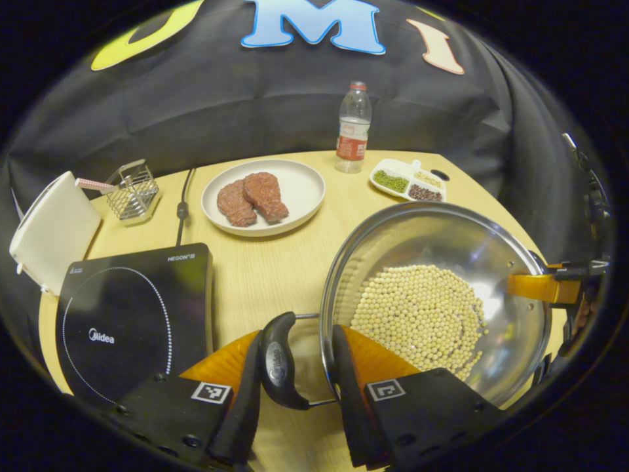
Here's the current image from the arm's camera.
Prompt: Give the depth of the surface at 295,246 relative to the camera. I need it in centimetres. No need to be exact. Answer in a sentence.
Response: The depth of the surface at 295,246 is 25 centimetres.

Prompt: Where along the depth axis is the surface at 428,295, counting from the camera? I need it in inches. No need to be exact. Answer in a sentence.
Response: Seen from the camera, the surface at 428,295 lies at a depth of 7 inches.

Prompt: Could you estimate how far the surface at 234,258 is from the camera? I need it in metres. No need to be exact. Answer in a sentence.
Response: The z-distance from the camera to the surface at 234,258 is 0.23 metres.

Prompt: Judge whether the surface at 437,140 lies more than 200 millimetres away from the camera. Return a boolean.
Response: true

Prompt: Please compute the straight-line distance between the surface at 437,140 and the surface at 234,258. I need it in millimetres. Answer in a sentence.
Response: The vector from the surface at 437,140 to the surface at 234,258 has a length of 621 millimetres.

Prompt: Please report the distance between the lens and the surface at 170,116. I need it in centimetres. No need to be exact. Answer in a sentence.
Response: The camera sees the surface at 170,116 at a depth of 27 centimetres.

